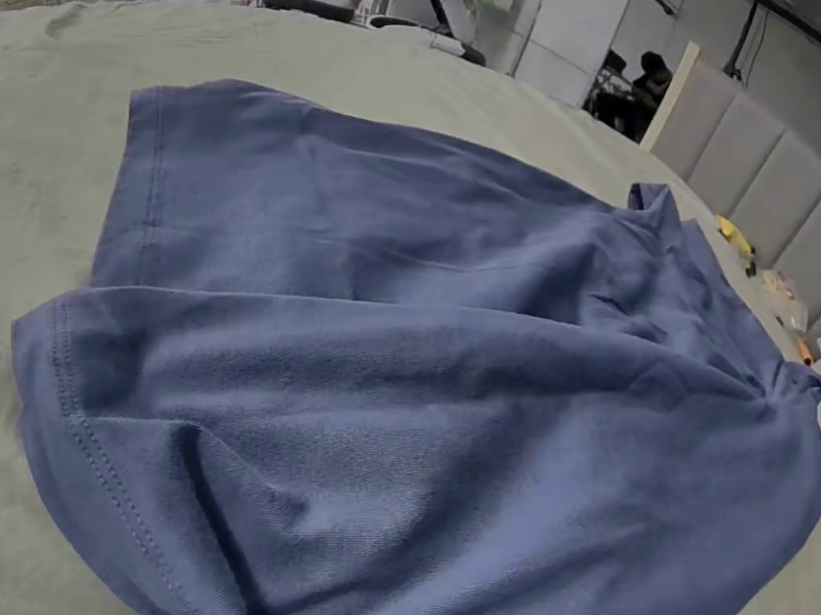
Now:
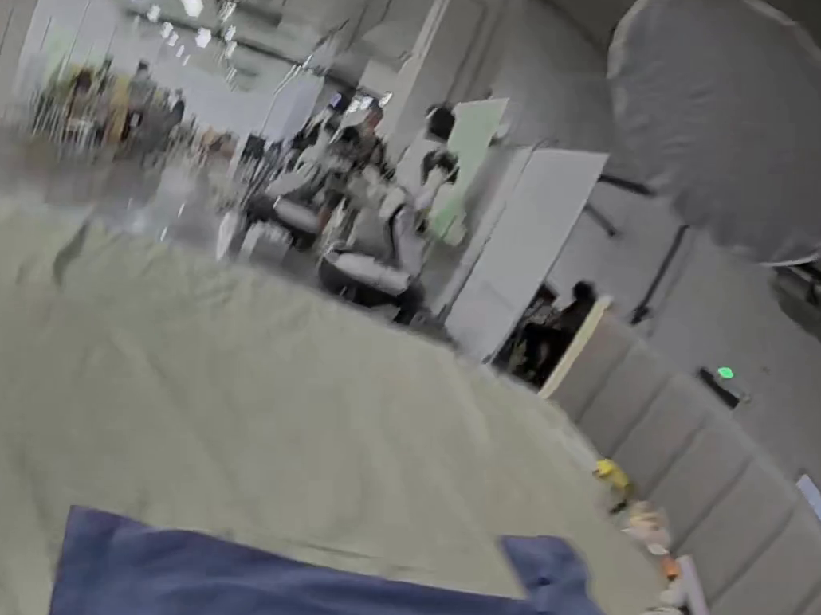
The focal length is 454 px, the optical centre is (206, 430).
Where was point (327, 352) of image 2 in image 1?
[395, 55]
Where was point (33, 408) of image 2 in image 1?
[18, 123]
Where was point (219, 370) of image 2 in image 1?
[265, 61]
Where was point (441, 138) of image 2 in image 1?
out of view
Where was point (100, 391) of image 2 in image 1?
[106, 90]
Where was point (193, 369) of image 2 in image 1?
[229, 61]
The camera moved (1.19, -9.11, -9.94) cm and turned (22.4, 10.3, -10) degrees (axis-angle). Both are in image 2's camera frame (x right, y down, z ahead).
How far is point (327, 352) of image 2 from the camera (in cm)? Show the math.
In image 1: (395, 55)
Lens distortion: too large to triangulate
Depth by eye ≈ 59.5 cm
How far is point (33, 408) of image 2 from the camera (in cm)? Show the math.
In image 1: (18, 123)
Lens distortion: too large to triangulate
Depth by eye ≈ 34.4 cm
